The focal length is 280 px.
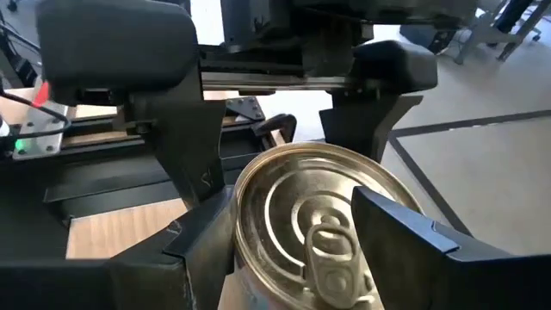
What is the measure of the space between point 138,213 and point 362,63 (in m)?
0.178

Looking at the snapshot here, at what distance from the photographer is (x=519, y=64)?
2.750m

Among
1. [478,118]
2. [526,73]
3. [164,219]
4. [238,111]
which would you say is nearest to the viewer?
[164,219]

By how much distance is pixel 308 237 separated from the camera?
11.3cm

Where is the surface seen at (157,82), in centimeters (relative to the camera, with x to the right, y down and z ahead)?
(-3.5, -2.2, 8.2)

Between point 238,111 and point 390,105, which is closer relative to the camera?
point 390,105

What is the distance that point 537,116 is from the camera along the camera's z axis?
7.149 ft

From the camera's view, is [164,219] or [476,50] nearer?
[164,219]

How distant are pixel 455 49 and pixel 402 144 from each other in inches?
64.92

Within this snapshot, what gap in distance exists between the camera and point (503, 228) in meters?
1.424

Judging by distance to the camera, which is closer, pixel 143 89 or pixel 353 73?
pixel 143 89

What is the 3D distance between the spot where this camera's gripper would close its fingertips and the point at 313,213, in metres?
0.015

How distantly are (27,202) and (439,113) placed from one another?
2297 mm

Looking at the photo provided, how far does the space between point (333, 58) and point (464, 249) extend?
3.59 inches

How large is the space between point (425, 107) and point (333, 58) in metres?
2.241

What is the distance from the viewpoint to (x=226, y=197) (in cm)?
9.2

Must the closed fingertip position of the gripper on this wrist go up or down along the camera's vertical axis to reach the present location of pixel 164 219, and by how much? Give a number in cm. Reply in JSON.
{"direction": "down", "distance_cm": 2.7}

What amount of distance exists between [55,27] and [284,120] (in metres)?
0.403

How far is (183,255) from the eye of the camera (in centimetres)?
5.9

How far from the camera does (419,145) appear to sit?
1.771 metres

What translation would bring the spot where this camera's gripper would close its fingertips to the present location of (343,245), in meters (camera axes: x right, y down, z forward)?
(0.017, 0.018, 0.004)

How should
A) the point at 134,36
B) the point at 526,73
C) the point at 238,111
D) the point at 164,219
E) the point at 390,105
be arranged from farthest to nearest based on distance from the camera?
the point at 526,73 > the point at 238,111 > the point at 164,219 > the point at 390,105 > the point at 134,36

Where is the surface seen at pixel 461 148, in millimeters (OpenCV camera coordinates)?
(1216, -45, 1803)

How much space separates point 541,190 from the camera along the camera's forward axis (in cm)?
164.2

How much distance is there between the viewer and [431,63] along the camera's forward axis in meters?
0.155

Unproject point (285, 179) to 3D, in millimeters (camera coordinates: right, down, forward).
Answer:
(5, 11, 129)

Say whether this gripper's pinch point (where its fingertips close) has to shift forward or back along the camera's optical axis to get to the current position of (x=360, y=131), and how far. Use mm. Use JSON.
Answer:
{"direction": "forward", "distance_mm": 54}
